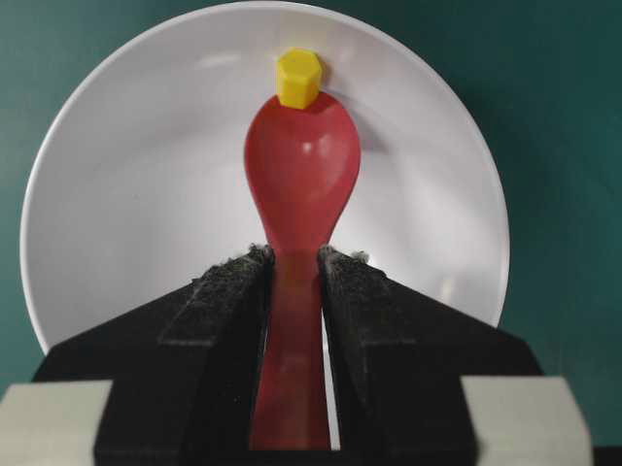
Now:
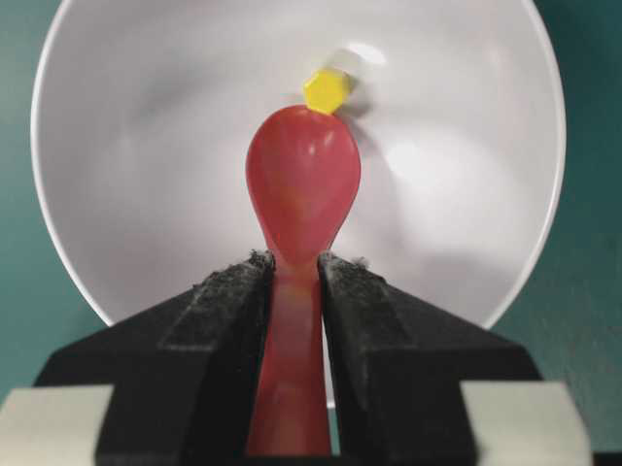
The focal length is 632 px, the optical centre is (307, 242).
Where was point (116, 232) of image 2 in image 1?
[91, 316]
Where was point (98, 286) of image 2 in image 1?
hidden
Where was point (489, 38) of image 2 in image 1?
[448, 169]
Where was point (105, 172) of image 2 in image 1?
[87, 258]
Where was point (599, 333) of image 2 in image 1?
hidden
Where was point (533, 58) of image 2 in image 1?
[484, 193]
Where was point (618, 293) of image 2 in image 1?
hidden
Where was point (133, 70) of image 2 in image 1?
[124, 167]
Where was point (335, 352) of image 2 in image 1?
on the gripper
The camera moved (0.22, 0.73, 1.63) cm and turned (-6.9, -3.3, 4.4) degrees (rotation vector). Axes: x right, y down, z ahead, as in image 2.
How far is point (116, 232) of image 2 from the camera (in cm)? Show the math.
Same point in image 1: (91, 316)
Lens distortion: small
Corrected for the turn = (91, 316) rotated by (6.9, 3.3, -4.4) degrees = (136, 254)
Disparity in y = 254 - 232 = 22 px
Pixels from centre = 254 - 242 = 12 px
Depth = (focal length * move down - pixels from centre * move ahead) / disparity = (632 * 0.73 - 12 * 1.63) / 22 = (461.36 - 19.56) / 22 = 441.8 / 22 = 20.1 cm
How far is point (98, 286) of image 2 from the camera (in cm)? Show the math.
Same point in image 1: hidden, so can't triangulate
Estimated depth: about 19.7 cm
